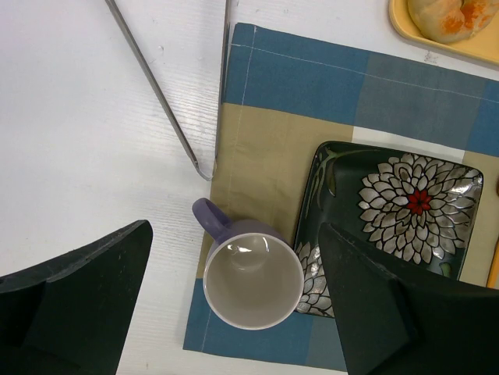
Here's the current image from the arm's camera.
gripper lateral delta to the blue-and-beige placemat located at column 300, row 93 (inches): 2.4 to the right
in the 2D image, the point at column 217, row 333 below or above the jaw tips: below
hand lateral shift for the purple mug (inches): 0.5 to the right
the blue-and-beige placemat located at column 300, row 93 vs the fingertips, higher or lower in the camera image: higher
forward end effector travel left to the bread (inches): 9.3
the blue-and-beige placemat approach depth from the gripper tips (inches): 8.1
